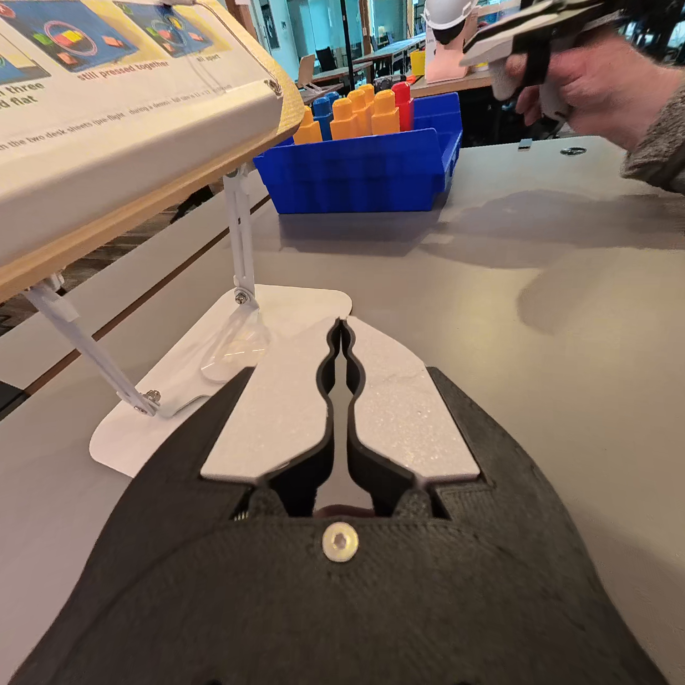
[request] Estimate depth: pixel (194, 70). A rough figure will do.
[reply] 18 cm
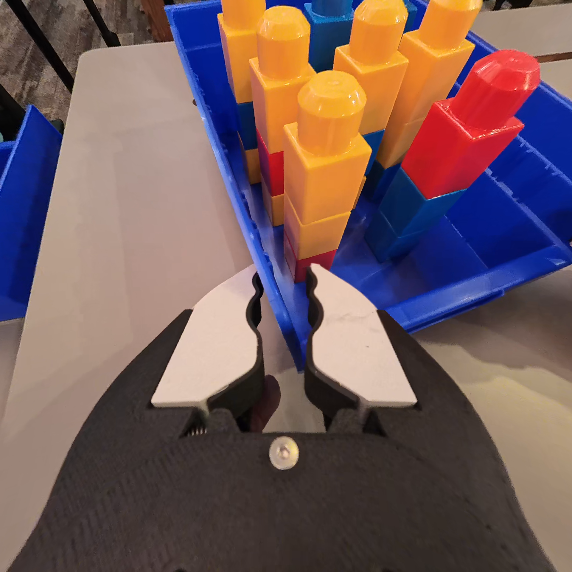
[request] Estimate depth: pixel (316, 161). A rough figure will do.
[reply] 10 cm
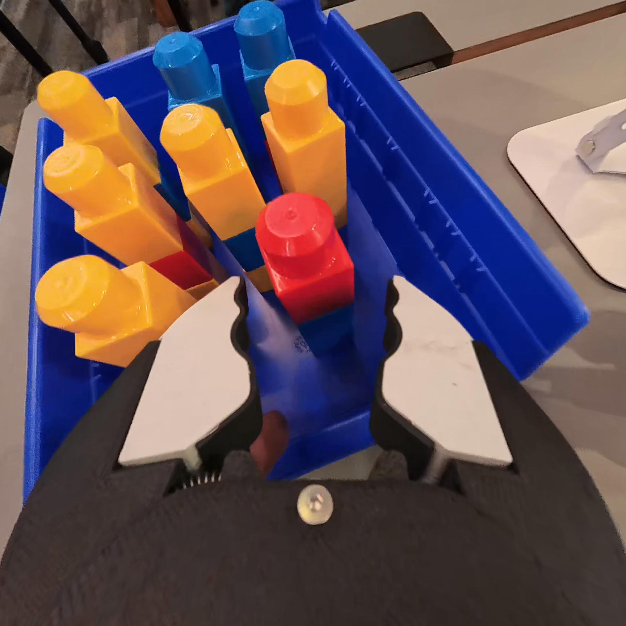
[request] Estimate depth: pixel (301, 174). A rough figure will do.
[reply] 15 cm
